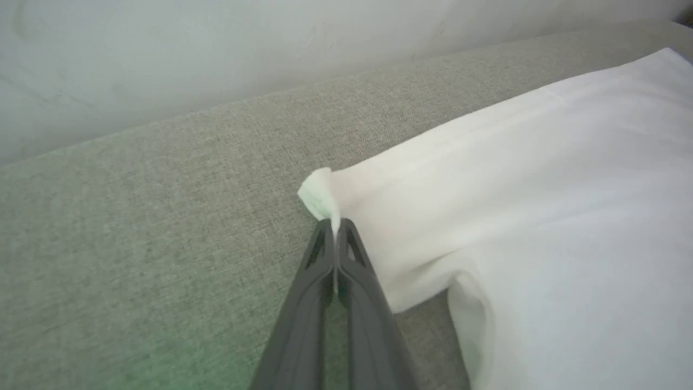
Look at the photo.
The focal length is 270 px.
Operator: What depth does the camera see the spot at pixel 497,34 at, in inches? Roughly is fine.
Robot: 11
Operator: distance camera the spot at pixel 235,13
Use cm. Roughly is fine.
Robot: 18
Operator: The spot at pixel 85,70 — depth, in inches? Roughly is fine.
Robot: 7
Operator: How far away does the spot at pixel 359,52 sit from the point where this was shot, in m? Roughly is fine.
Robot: 0.24
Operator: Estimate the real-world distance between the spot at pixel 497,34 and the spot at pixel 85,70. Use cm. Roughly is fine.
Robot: 38
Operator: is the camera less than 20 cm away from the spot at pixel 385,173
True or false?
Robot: True
